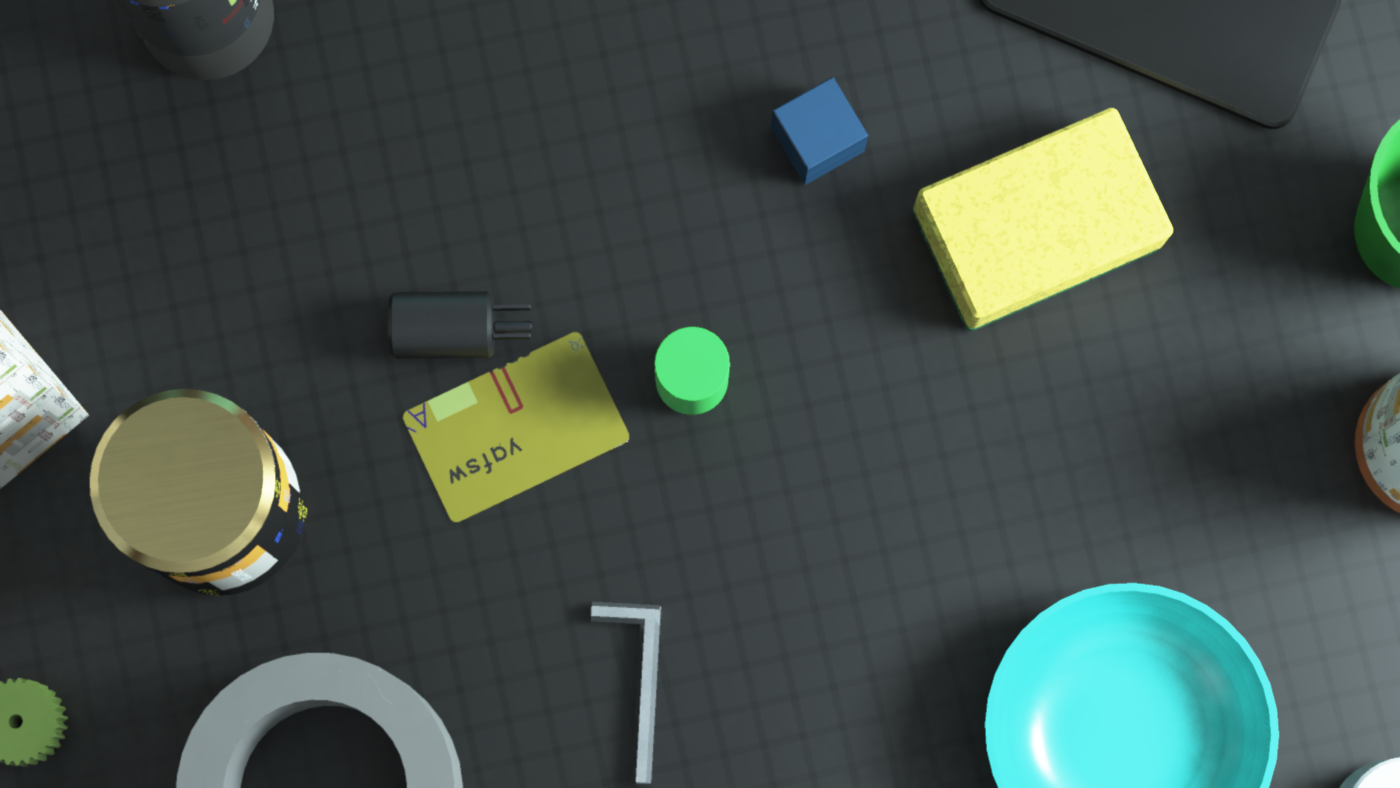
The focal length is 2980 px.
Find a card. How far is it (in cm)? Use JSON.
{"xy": [516, 427], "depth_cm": 130.1}
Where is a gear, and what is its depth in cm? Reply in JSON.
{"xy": [35, 724], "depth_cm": 126.2}
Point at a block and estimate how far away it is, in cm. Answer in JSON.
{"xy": [819, 130], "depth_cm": 129.2}
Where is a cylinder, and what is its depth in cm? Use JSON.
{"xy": [691, 370], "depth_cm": 126.5}
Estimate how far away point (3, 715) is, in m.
1.26
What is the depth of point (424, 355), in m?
1.29
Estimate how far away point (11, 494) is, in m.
1.30
